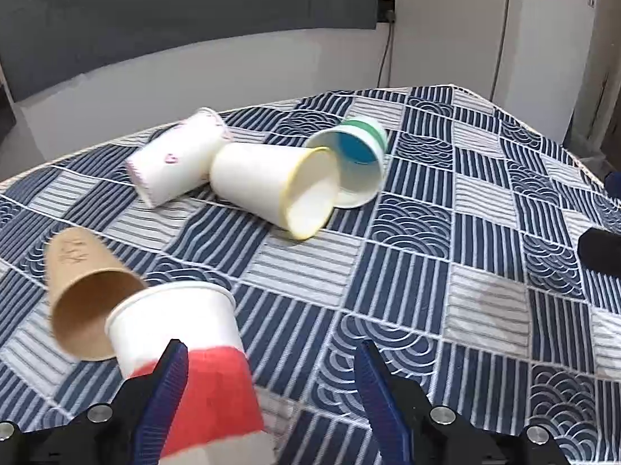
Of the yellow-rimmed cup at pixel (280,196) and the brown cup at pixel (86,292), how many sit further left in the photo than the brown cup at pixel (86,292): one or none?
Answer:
none
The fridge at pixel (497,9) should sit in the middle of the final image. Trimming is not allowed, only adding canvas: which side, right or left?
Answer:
right
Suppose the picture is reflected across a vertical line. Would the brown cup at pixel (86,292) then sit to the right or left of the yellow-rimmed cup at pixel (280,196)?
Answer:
right
